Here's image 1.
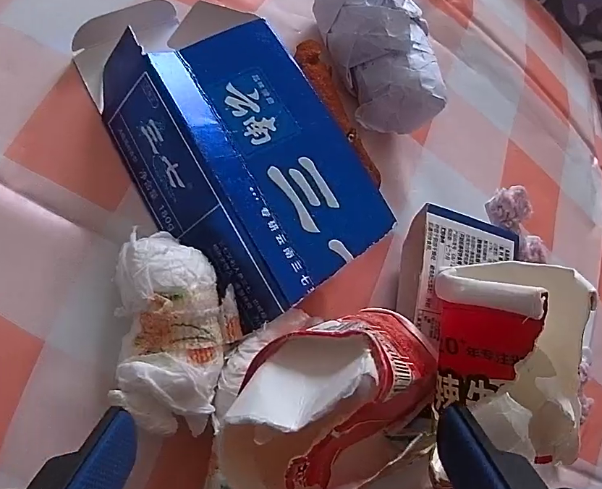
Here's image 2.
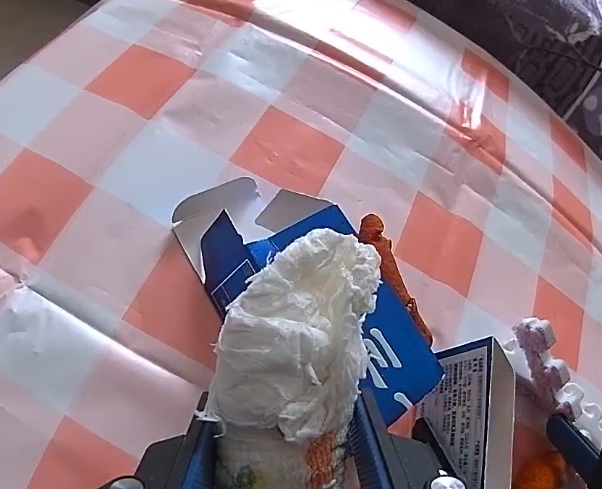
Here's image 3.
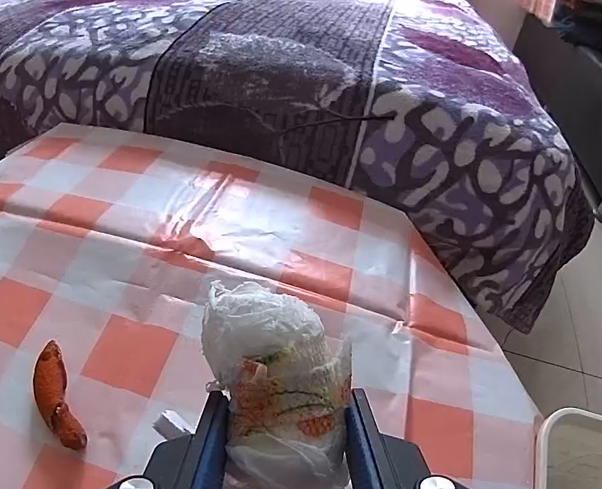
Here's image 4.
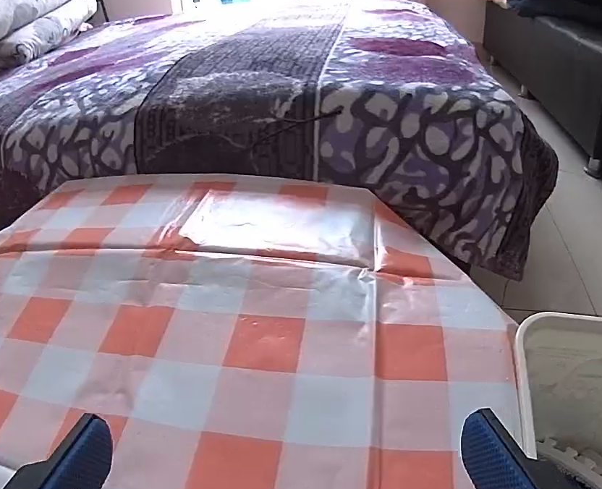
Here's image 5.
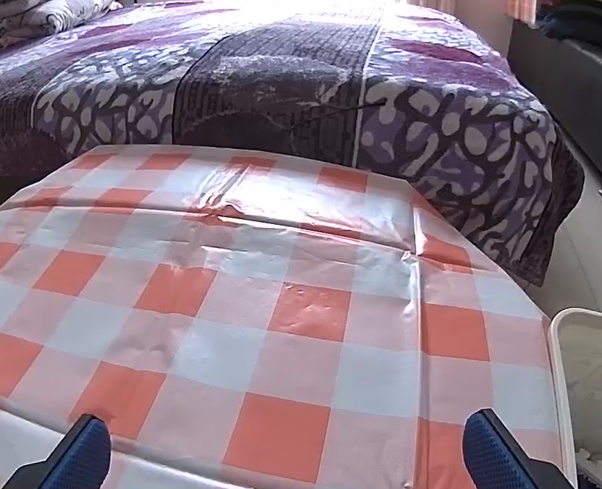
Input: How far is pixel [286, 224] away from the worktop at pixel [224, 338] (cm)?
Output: About 14.4 cm apart.
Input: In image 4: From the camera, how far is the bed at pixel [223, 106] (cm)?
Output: It's 57.4 cm away.
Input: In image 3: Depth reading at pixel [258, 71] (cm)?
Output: Depth: 48.8 cm.
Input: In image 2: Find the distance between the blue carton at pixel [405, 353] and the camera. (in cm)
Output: 19.8 cm or so.
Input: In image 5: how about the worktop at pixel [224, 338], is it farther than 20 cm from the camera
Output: Yes
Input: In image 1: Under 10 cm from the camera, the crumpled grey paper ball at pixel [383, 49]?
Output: No
